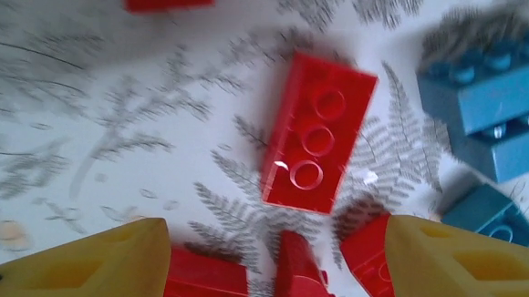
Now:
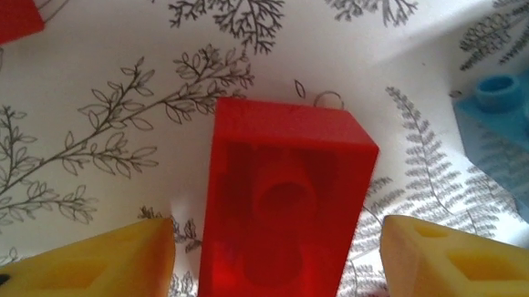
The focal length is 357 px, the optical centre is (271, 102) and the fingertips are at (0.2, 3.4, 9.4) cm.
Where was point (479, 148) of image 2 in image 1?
[429, 101]
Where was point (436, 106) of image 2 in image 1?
[407, 77]
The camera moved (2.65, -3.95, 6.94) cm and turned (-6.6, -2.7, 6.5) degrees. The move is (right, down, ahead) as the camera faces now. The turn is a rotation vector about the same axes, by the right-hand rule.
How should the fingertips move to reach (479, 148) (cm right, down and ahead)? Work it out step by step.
Same point in image 1: (429, 101)
Lens distortion: small
Without the rotation = (429, 101) rotated by (6.6, 2.7, -6.5) degrees = (448, 40)
Disparity in y = 40 - 148 = -108 px
Pixels from centre = 40 - 102 = -62 px
Depth = (focal length × move down - pixels from centre × move ahead) / disparity = (357 × (-3.95) - (-62) × 6.94) / (-108) = (-1410.15 - (-430.28)) / (-108) = -979.87 / (-108) = 9.1 cm
Right of the camera = (x - centre x) × depth / focal length = (479 - 271) × 9.1 / 357 = 5.3 cm
Down from the camera = (y - centre y) × depth / focal length = (148 - 102) × 9.1 / 357 = 1.2 cm
From the fingertips = (right, down, depth) - fingertips = (5.3, 1.2, 9.1) - (0.2, 3.4, 9.4) = (5.1, -2.2, -0.3) cm
Between the fingers? no
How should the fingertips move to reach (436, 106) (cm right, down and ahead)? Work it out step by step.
Same point in image 1: (407, 77)
Lens distortion: small
Without the rotation = (407, 77) rotated by (6.6, 2.7, -6.5) degrees = (423, 17)
Disparity in y = 17 - 106 = -89 px
Pixels from centre = 17 - 102 = -85 px
Depth = (focal length × move down - pixels from centre × move ahead) / disparity = (357 × (-3.95) - (-85) × 6.94) / (-89) = (-1410.15 - (-589.9)) / (-89) = -820.25 / (-89) = 9.2 cm
Right of the camera = (x - centre x) × depth / focal length = (436 - 271) × 9.2 / 357 = 4.3 cm
Down from the camera = (y - centre y) × depth / focal length = (106 - 102) × 9.2 / 357 = 0.1 cm
From the fingertips = (right, down, depth) - fingertips = (4.3, 0.1, 9.2) - (0.2, 3.4, 9.4) = (4.1, -3.3, -0.2) cm
Between the fingers? no
